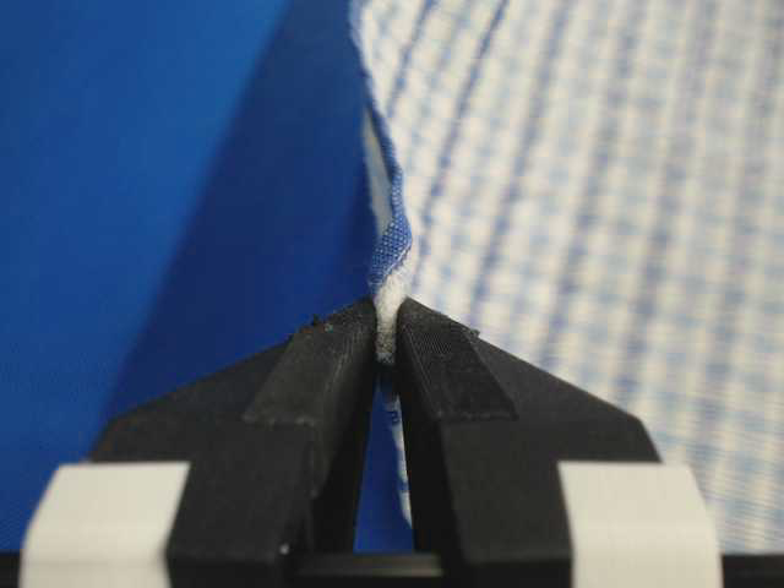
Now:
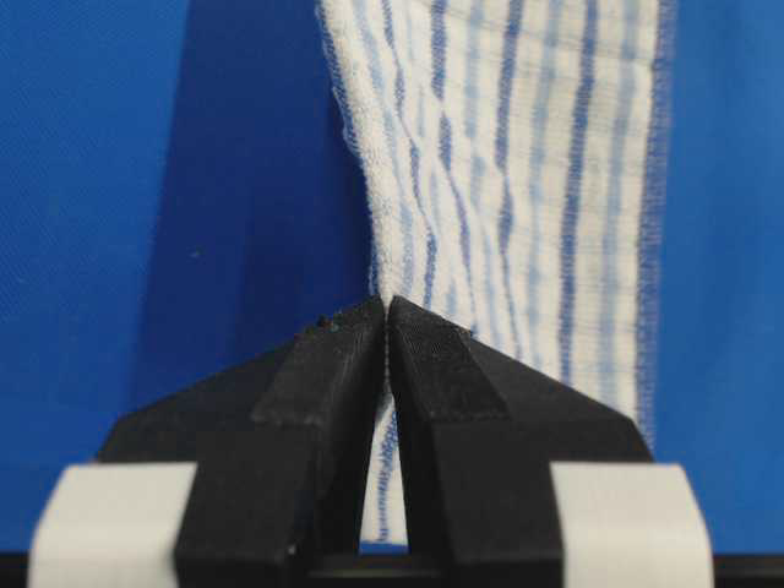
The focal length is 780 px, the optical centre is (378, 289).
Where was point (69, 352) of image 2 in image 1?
hidden
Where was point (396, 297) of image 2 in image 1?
moved
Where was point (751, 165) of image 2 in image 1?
out of view
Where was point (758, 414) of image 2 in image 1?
out of view
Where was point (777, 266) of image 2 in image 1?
out of view
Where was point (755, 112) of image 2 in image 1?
out of view
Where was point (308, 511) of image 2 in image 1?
on the gripper
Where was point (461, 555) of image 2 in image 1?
on the gripper
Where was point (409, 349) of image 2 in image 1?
on the gripper
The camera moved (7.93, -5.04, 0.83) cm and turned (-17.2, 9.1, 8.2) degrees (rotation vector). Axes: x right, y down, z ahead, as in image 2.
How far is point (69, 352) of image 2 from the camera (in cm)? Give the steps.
Same point in image 1: hidden, so can't triangulate
Depth by eye ~ 22.4 cm
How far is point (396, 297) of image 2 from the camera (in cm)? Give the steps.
Same point in image 1: it moved, so can't triangulate
Depth by eye ~ 16.0 cm
